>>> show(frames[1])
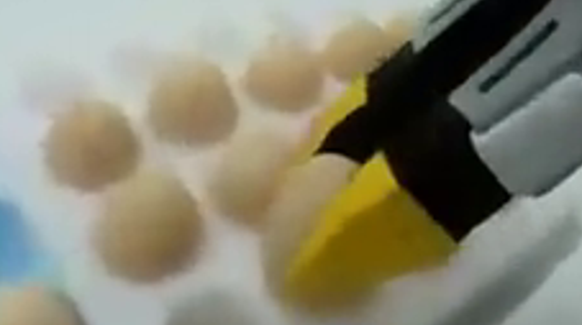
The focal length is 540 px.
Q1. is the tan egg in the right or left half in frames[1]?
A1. Left.

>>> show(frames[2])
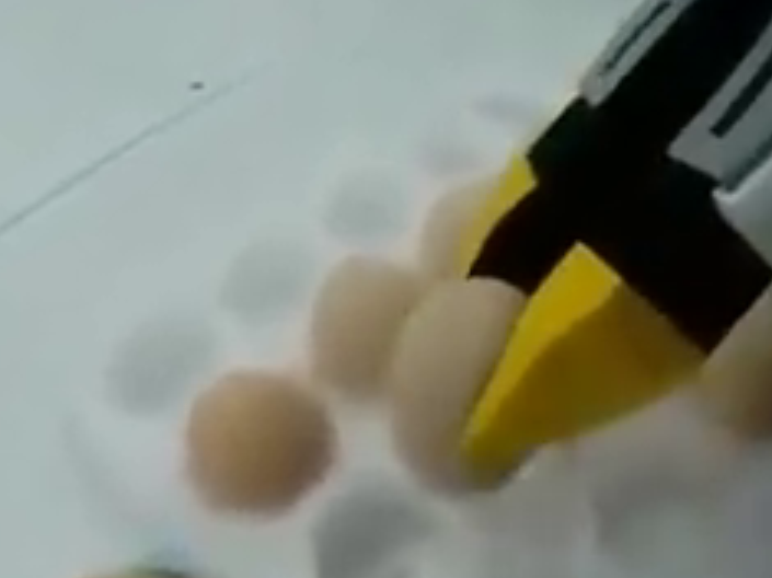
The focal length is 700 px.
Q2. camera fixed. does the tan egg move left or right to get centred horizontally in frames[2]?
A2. Right.

